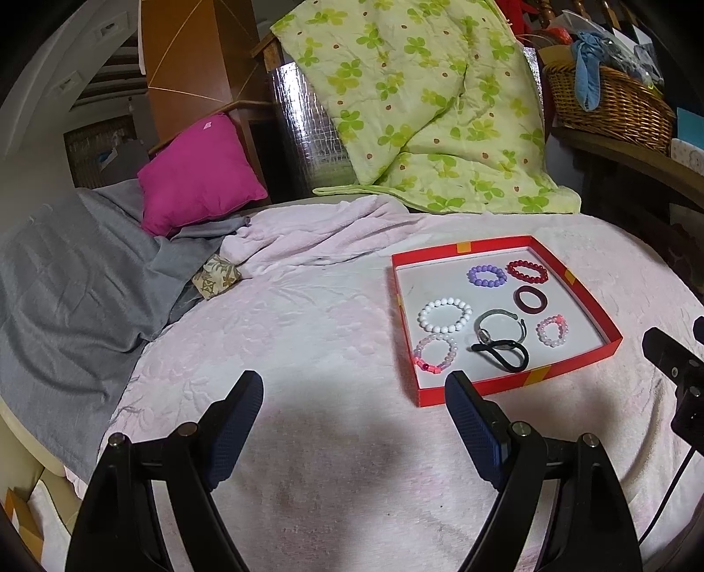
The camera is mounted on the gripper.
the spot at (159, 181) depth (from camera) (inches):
23.5
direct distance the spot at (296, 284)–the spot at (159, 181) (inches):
23.1
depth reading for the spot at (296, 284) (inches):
19.5
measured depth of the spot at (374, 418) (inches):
9.6
